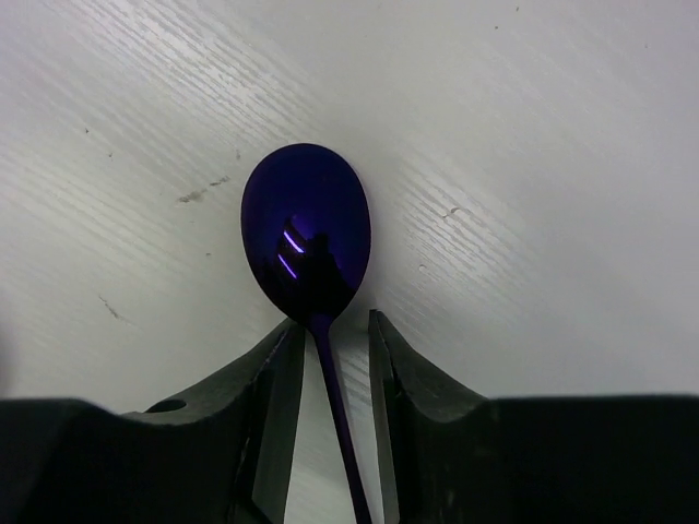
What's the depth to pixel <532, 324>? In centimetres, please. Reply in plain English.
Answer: The image puts pixel <532, 324> at a depth of 15.3cm.
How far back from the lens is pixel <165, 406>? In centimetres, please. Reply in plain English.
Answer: Pixel <165, 406> has a depth from the camera of 7.2cm.
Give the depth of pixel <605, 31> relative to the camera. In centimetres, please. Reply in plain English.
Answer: From where the picture was taken, pixel <605, 31> is about 12.7cm away.
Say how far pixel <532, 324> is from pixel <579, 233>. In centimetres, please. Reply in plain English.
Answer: Going straight from pixel <532, 324> to pixel <579, 233> covers 3.5cm.
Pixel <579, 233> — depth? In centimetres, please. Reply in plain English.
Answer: The estimated depth of pixel <579, 233> from the camera is 14.4cm.
